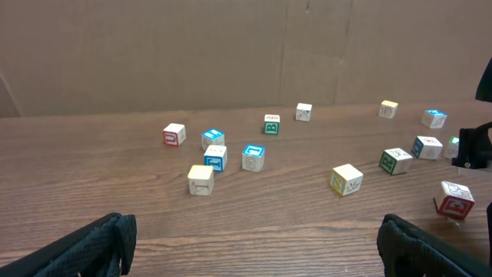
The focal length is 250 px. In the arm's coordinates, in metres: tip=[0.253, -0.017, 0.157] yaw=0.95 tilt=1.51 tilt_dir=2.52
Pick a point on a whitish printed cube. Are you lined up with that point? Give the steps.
Whitish printed cube: at (346, 181)
Going straight down, the gripper lands: below the image
Gap right in the image ~ 0.139 m
Gap up in the image ~ 0.200 m
Image right, in the arm's axes = (cos(yaw), sin(yaw)) = (cos(0.95), sin(0.95)) = (0.582, 0.813)
Image up, in the arm's axes = (-sin(yaw), cos(yaw)) = (-0.813, 0.582)
Move = gap right * image right + gap up * image up = 0.139 * (0.582, 0.813) + 0.200 * (-0.813, 0.582) = (-0.082, 0.229) m
Goal = tip + move = (0.253, -0.017) + (-0.082, 0.229) = (0.171, 0.212) m
Length of the move = sqrt((-0.082)**2 + 0.229**2) = 0.243 m
Lined up (within 0.02 m)? 0.243 >= 0.02, so no
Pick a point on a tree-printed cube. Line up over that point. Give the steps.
Tree-printed cube: at (395, 161)
Going straight down, the gripper lands: below the image
Gap right in the image ~ 0.235 m
Gap up in the image ~ 0.251 m
Image right, in the arm's axes = (cos(yaw), sin(yaw)) = (cos(0.95), sin(0.95)) = (0.582, 0.813)
Image up, in the arm's axes = (-sin(yaw), cos(yaw)) = (-0.813, 0.582)
Move = gap right * image right + gap up * image up = 0.235 * (0.582, 0.813) + 0.251 * (-0.813, 0.582) = (-0.067, 0.337) m
Goal = tip + move = (0.253, -0.017) + (-0.067, 0.337) = (0.186, 0.320) m
Length of the move = sqrt((-0.067)**2 + 0.337**2) = 0.344 m
Lined up before moving (within 0.02 m)? 0.344 >= 0.02, so no
